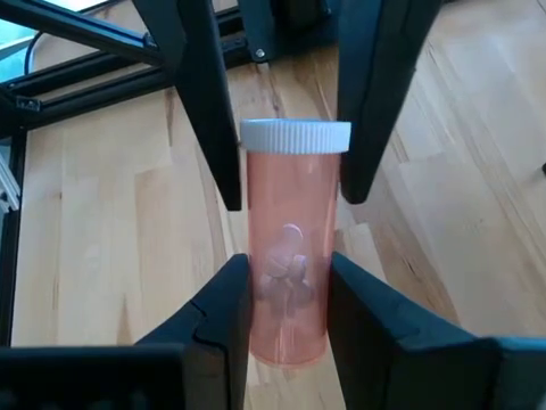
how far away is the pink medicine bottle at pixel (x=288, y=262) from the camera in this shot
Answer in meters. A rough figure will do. roughly 0.09 metres
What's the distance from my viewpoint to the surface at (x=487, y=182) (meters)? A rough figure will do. roughly 0.33 metres
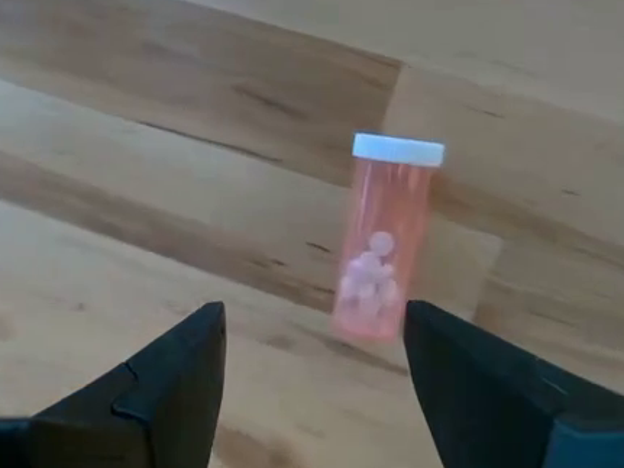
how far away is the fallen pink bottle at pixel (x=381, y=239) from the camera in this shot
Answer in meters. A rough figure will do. roughly 0.17 metres
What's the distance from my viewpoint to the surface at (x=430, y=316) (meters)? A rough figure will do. roughly 0.10 metres
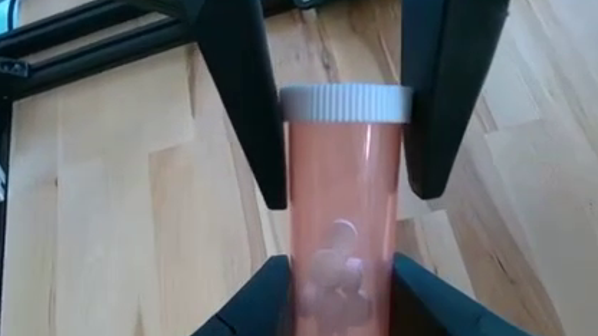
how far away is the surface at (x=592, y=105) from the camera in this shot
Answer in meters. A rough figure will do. roughly 0.34 metres
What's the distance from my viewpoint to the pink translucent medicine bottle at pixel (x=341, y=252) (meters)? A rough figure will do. roughly 0.09 metres
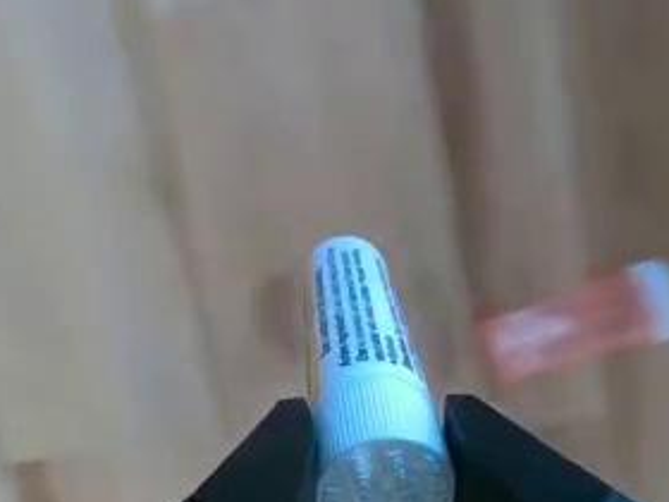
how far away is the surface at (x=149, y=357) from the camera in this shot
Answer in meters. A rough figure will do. roughly 0.28 metres
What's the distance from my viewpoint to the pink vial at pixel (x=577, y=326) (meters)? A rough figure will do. roughly 0.28 metres
